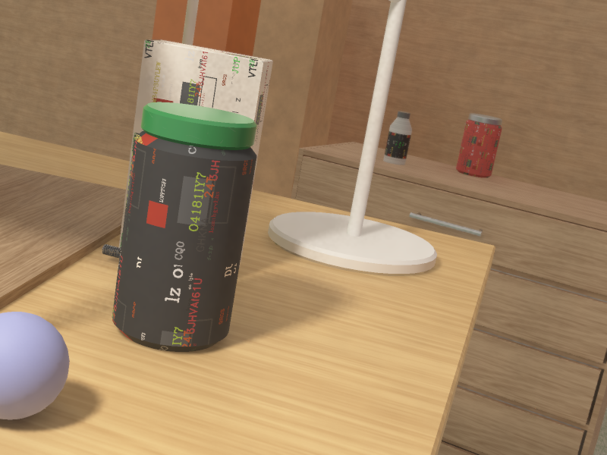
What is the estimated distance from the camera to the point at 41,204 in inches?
28.18

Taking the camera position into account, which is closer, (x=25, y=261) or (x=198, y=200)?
(x=198, y=200)

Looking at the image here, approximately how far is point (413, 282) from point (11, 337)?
412mm

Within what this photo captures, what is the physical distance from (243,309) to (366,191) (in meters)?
0.233

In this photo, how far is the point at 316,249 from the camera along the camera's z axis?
711 mm

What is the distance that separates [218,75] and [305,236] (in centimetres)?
19.7

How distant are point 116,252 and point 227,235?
170 millimetres

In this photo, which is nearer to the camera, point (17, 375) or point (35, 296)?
point (17, 375)

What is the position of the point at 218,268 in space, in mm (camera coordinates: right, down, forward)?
(-49, 23, 476)

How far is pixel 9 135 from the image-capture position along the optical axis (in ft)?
3.387

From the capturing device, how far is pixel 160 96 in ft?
1.986

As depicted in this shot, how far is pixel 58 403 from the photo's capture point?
0.403 metres

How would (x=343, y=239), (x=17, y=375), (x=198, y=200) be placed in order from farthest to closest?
(x=343, y=239), (x=198, y=200), (x=17, y=375)

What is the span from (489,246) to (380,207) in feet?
3.185

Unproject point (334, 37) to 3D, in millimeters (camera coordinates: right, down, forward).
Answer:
(95, -588, 2581)

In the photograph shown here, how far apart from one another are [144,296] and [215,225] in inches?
2.26

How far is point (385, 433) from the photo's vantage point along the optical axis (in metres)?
0.431

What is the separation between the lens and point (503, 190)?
6.079ft

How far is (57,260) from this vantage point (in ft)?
1.905

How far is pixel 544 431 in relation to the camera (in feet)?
5.777

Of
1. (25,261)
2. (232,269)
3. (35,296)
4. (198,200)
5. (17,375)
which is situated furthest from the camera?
(25,261)

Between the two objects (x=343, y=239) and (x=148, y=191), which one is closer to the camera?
(x=148, y=191)

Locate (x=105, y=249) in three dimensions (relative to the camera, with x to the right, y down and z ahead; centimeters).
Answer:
(-14.6, 1.6, 61.5)
